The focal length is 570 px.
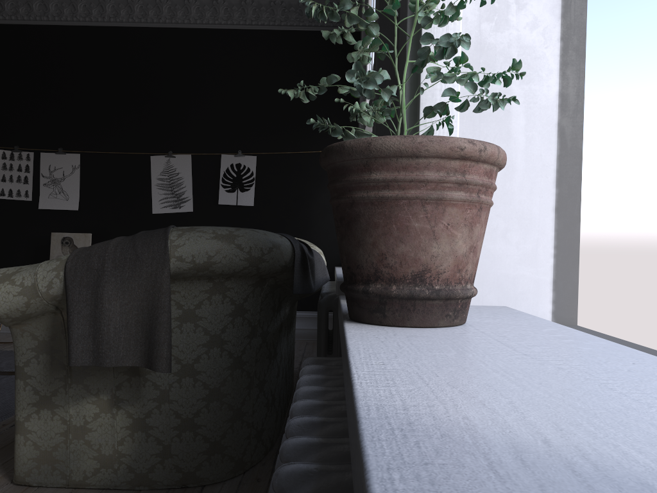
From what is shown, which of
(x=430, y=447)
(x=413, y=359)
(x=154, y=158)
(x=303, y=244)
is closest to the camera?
(x=430, y=447)

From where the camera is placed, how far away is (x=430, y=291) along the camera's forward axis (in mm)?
1032

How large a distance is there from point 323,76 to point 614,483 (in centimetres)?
650

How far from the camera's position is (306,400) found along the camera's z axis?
0.89 metres

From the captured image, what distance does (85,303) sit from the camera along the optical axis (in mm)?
2171

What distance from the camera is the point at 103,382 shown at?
2.41 meters

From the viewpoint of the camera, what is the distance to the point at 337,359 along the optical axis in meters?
1.23

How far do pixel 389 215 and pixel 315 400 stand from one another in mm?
352

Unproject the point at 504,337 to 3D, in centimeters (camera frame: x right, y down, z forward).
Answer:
(30, 13, 96)

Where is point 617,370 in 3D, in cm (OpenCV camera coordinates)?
(36, 14, 71)

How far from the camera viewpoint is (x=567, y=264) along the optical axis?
59.9 inches

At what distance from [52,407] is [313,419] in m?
2.03

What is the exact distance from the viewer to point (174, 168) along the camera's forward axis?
21.3ft

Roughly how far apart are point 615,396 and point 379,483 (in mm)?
347

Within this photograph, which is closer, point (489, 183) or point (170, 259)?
point (489, 183)

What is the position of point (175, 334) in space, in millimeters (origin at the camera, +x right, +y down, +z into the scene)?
(-652, 324, 2422)

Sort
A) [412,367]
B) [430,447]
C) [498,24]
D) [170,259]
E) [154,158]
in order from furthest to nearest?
[154,158] → [170,259] → [498,24] → [412,367] → [430,447]

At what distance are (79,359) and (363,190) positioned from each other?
5.19ft

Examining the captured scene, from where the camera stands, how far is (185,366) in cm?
244

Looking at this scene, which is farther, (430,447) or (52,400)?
(52,400)

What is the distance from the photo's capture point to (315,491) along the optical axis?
0.61m

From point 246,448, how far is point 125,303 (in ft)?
3.04

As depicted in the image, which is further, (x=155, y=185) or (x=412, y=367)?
(x=155, y=185)
